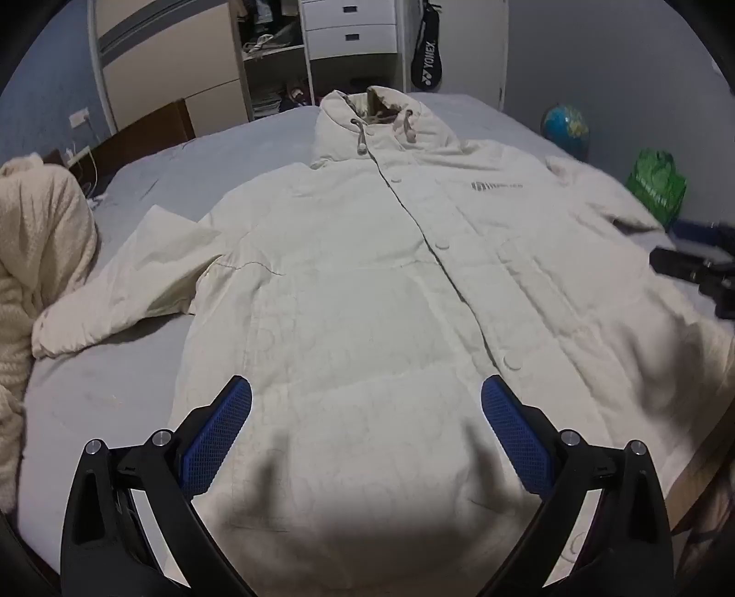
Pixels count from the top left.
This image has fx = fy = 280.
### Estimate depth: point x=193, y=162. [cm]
Roughly 64.5 cm.

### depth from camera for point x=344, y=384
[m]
Roughly 0.167 m.

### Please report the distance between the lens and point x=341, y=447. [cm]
Roughly 13.5 cm.

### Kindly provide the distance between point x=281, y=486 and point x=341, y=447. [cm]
Roughly 4.0 cm.

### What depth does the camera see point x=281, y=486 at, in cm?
Roughly 12.0 cm.

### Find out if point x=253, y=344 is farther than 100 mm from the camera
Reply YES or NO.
YES.

